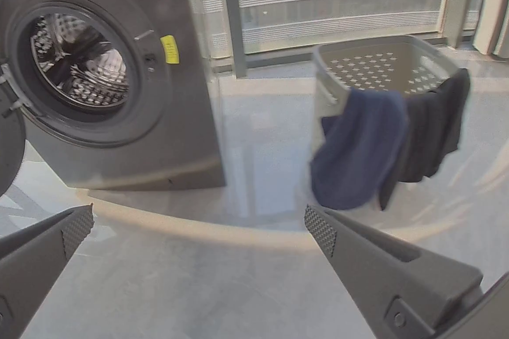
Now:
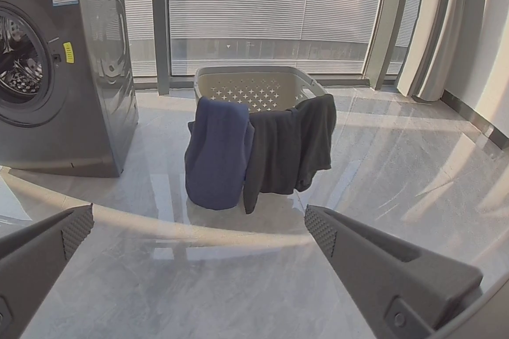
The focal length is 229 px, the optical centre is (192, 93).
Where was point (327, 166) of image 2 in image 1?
[455, 147]
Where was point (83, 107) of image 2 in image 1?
[189, 116]
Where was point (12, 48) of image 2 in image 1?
[67, 53]
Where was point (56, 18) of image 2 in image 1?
[146, 2]
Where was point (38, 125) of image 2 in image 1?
[125, 143]
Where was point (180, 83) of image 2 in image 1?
[255, 61]
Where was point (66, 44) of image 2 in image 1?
[165, 38]
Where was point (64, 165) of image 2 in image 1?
[159, 180]
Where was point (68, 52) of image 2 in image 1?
[169, 49]
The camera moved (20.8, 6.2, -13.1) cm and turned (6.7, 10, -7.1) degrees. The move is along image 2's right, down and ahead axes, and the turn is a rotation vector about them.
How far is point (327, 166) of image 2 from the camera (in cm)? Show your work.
Match in image 1: (455, 147)
Lens distortion: too large to triangulate
Estimated depth: about 60.5 cm
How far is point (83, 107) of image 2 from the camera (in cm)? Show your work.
Match in image 1: (189, 116)
Lens distortion: too large to triangulate
Estimated depth: about 61.7 cm
